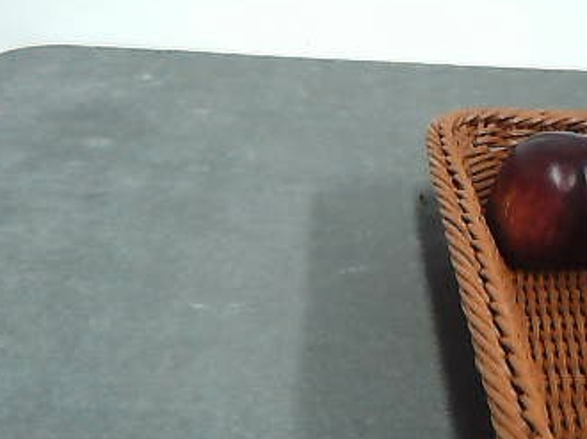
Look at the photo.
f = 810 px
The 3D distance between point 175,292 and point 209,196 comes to 10.3 cm.
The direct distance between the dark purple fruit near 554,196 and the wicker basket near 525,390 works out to 15.7 cm.
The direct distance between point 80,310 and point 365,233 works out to 15.4 cm.
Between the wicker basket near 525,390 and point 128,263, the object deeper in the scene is point 128,263.
